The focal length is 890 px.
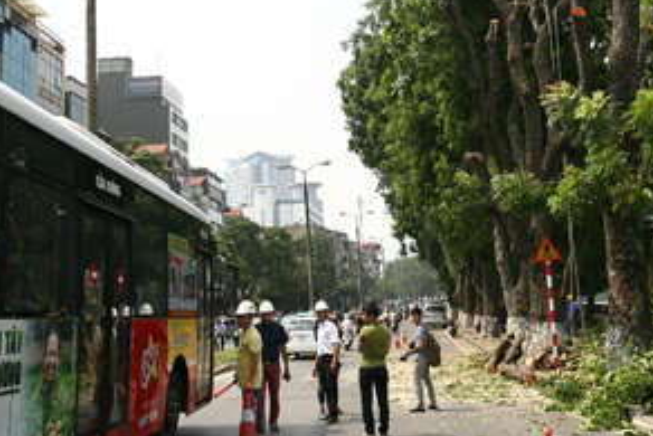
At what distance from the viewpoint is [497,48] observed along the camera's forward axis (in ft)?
75.0

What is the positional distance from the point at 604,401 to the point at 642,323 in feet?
9.22

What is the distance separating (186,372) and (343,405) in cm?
516

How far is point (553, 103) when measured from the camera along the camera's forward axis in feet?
47.5

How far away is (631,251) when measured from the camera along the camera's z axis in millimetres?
14155

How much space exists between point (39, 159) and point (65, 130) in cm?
75

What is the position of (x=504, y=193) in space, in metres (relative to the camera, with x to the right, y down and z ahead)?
(3.49, -0.49, 17.34)

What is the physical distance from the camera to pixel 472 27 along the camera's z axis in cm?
2327

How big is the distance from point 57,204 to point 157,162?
158ft

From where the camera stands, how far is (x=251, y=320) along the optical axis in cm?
1162

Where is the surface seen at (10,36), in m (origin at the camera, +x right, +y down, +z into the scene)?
(-19.29, -11.12, 54.91)

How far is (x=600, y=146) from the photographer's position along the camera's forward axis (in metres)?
13.4

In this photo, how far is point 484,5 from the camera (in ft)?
76.0

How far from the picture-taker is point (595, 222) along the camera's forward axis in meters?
31.9

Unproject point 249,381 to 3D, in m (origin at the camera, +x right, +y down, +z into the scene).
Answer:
(-0.89, 1.90, 10.69)

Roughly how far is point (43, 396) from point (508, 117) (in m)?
18.7

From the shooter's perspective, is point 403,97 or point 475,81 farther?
point 403,97

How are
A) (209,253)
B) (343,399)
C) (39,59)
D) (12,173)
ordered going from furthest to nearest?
(39,59)
(343,399)
(209,253)
(12,173)

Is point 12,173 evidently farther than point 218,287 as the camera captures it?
No

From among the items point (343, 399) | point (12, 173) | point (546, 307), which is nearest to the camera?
point (12, 173)

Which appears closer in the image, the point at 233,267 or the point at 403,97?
the point at 233,267

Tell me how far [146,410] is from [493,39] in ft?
44.5

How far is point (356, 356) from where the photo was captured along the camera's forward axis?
109ft
